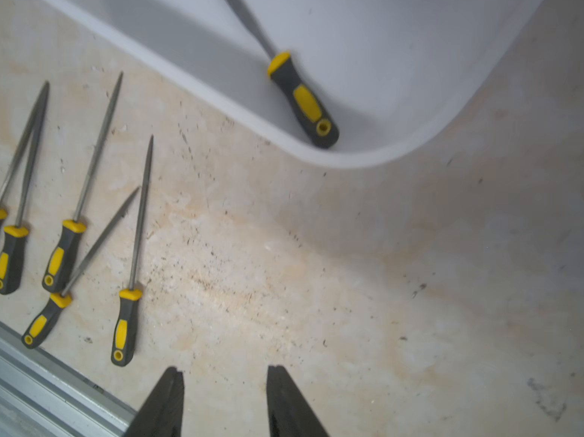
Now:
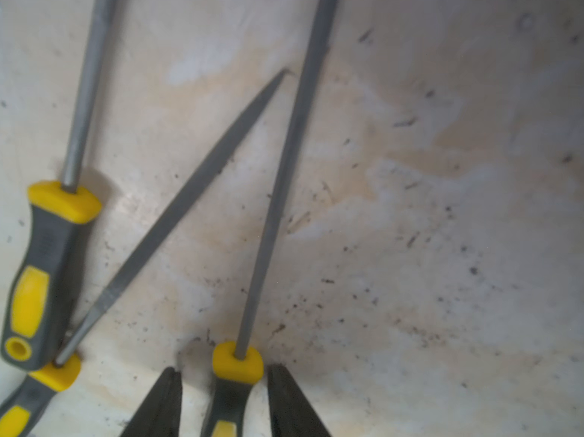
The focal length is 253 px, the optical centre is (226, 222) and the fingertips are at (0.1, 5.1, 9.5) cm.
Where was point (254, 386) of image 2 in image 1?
[136, 303]
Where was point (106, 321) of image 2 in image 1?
[83, 278]
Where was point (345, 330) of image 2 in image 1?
[174, 281]
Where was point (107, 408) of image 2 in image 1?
[79, 329]
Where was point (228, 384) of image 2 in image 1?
[125, 300]
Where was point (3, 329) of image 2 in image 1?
[45, 272]
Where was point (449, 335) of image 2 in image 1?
[213, 283]
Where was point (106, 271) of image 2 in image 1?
[85, 254]
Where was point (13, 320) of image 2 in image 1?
[49, 268]
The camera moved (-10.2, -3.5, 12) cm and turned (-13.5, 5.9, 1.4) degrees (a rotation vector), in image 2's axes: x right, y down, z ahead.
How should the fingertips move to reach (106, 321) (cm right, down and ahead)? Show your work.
Match in image 1: (83, 278)
Lens distortion: small
With the camera's turn undone = (83, 278) rotated by (13.5, -5.9, -1.4) degrees = (52, 223)
Parallax in y = 223 - 321 = -98 px
Pixels from centre = 223 - 222 = 1 px
Depth = (focal length * move down - pixels from centre * move ahead) / parallax = (253 * (-3.5) - 1 * 12) / (-98) = (-885.5 - 12) / (-98) = -897.5 / (-98) = 9.2 cm
Right of the camera ≈ -4.4 cm
Down from the camera ≈ 3.3 cm
Offset = (right, down, depth) - fingertips = (-4.4, 3.3, 9.2) - (0.1, 5.1, 9.5) = (-4.5, -1.8, -0.3) cm
Between the fingers? maybe
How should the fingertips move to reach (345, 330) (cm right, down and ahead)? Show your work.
Match in image 1: (174, 281)
Lens distortion: small
With the camera's turn undone = (174, 281) rotated by (13.5, -5.9, -1.4) degrees = (149, 223)
Parallax in x = 149 - 345 = -196 px
Pixels from centre = 149 - 226 = -77 px
Depth = (focal length * move right - pixels from centre * move ahead) / parallax = (253 * (-10.2) - (-77) * 12) / (-196) = (-2580.6 - (-924)) / (-196) = -1656.6 / (-196) = 8.5 cm
Right of the camera ≈ 4.0 cm
Down from the camera ≈ 3.4 cm
Offset = (right, down, depth) - fingertips = (4.0, 3.4, 8.5) - (0.1, 5.1, 9.5) = (3.9, -1.7, -1.0) cm
Between the fingers? no
